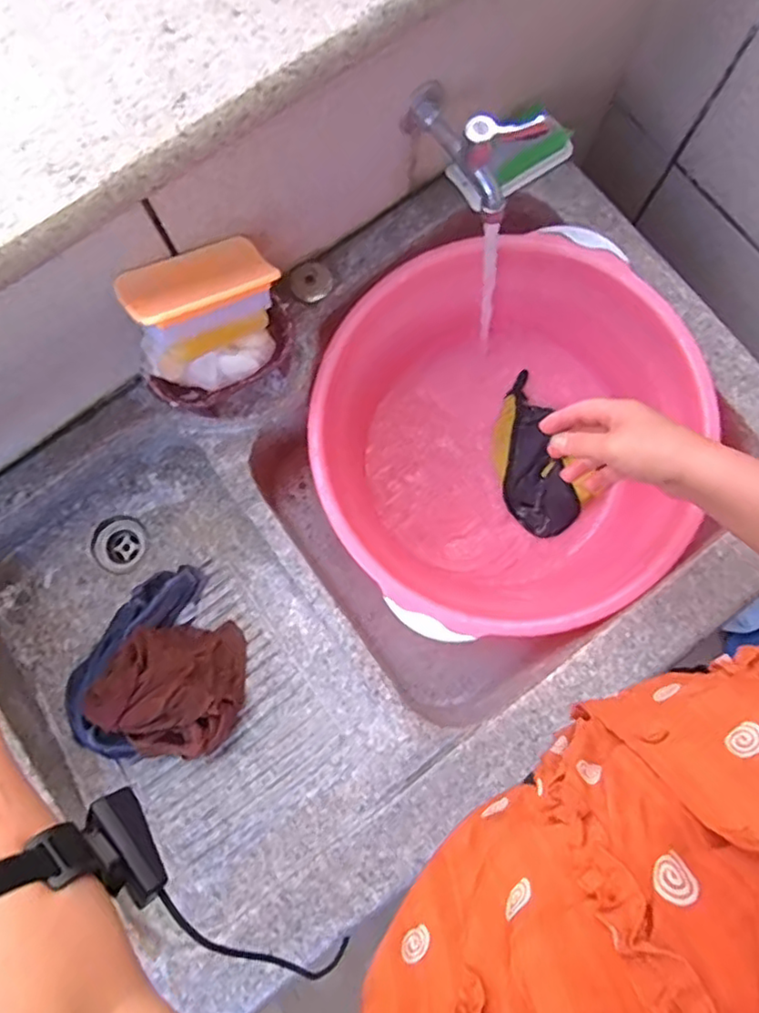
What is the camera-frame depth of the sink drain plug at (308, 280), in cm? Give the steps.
Opposite edges: (287, 282), (334, 282)
Actual size across the view ≈ 5.1 cm
Size in the image = 334 − 287 = 47 px
Focal length ≈ 620 px
Distance = focal length × actual size ÷ size in the image = 620 × 5.1 ÷ 47 = 67.3 cm
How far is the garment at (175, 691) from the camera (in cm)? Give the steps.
Opposite edges: (84, 698), (245, 698)
Actual size across the view ≈ 16.1 cm
Size in the image = 245 − 84 = 161 px
Distance = focal length × actual size ÷ size in the image = 620 × 16.1 ÷ 161 = 62.0 cm
